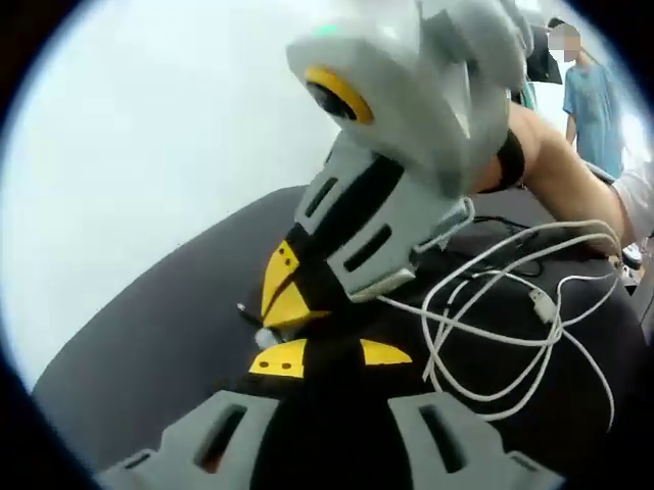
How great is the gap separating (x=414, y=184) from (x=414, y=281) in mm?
105

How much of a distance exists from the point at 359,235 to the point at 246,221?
0.32m

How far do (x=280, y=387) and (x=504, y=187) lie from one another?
0.14m

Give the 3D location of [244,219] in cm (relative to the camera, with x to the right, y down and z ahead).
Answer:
(-16.2, -4.8, 37.5)

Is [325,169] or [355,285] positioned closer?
[355,285]

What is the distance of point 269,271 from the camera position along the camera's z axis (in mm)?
127

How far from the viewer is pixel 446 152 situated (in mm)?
48

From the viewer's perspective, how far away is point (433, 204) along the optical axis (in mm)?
75

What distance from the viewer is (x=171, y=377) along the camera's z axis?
0.10 meters

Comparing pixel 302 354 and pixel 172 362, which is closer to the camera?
pixel 302 354

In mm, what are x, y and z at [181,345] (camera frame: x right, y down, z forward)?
(-121, 80, 128)

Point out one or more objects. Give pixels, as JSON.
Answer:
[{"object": "white USB-type plug", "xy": [542, 304]}, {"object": "black band", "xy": [510, 161]}, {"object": "white wires", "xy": [511, 337]}, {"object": "blue shirt", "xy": [593, 102]}, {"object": "dark cloth-covered table", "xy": [153, 337]}]

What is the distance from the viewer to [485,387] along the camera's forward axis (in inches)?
2.93

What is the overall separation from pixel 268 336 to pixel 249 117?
0.50 meters

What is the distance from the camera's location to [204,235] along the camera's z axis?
34.6 centimetres

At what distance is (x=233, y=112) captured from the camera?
384mm

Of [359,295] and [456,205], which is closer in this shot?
[456,205]

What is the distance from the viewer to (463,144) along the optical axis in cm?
4.3
